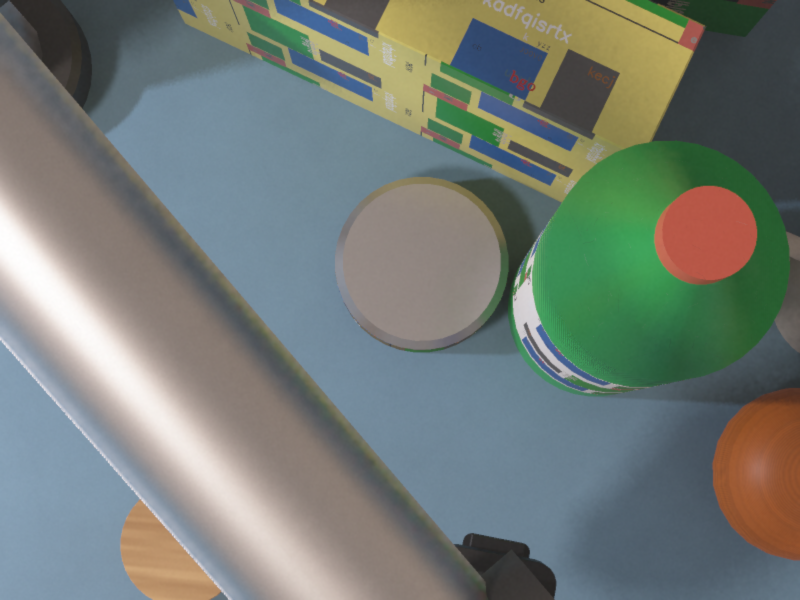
Question: Which object has the greater depth, the can at (421,264) or the bottle at (650,272)?
Answer: The can.

Question: Find which of the surface at (115,189) and the surface at (9,568) lies farther from the camera.
Answer: The surface at (9,568).

Question: The surface at (532,382) is how far from the camera? A rough figure will do.
Answer: 82 cm.

Question: delta depth the surface at (536,353) vs the surface at (11,247)? A rough figure will do.
Answer: 37 cm.

Question: How much farther from the viewer is the surface at (569,68) than the surface at (389,515)? A rough figure will do.
Answer: 25 cm.

